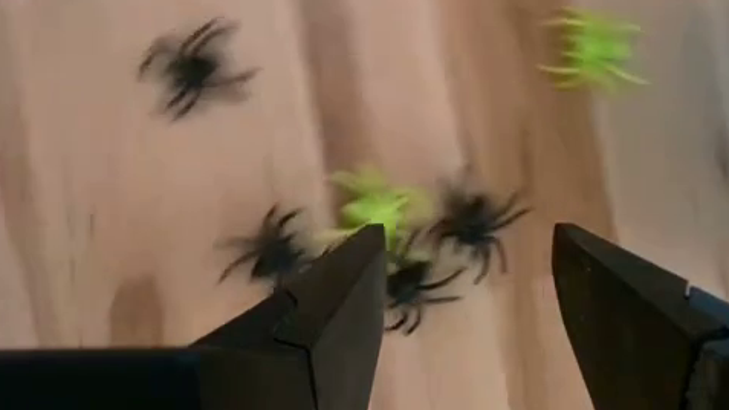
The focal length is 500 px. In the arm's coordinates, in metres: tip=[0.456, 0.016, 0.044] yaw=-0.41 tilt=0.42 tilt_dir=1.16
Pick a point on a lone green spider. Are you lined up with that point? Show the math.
Lone green spider: at (590, 46)
Where the gripper would land: (463, 226)
Error right in the image ≈ 0.041 m
Error up in the image ≈ 0.057 m
Image right, in the arm's axes = (cos(yaw), sin(yaw)) = (cos(-0.41), sin(-0.41)) = (0.917, -0.399)
Image up, in the arm's axes = (-sin(yaw), cos(yaw)) = (0.399, 0.917)
Move = error right × image right + error up × image up = 0.041 × (0.917, -0.399) + 0.057 × (0.399, 0.917) = (0.060, 0.036) m
Target = tip + move = (0.456, 0.016) + (0.060, 0.036) = (0.516, 0.052) m
Distance to move = √(0.060² + 0.036²) = 0.070 m
Lined up (within 0.02 m)? 0.070 ≥ 0.02, so no
